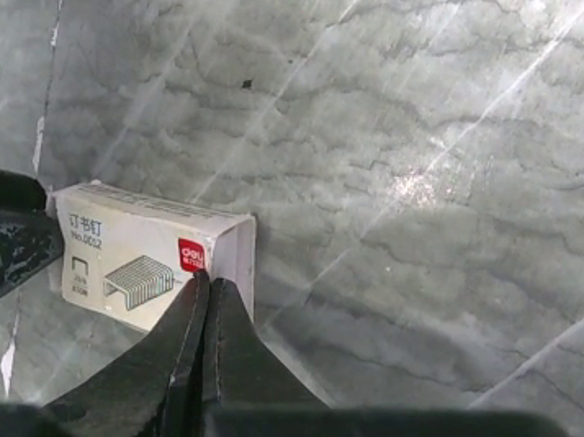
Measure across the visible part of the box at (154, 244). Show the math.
Actual span ≈ 3.2 cm
Endpoints: (137, 326), (164, 200)
Apparent span = √((164 - 137)² + (326 - 200)²) = 129 px
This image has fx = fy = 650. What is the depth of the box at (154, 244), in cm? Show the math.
Depth = focal length · actual span / apparent span = 650 · 3.2 / 129 = 16.1 cm
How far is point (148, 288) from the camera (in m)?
0.157
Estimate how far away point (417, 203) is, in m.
0.127
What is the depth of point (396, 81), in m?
0.125
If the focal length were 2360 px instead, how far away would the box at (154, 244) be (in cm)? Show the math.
Depth = focal length · actual span / apparent span = 2360 · 3.2 / 129 = 58.5 cm
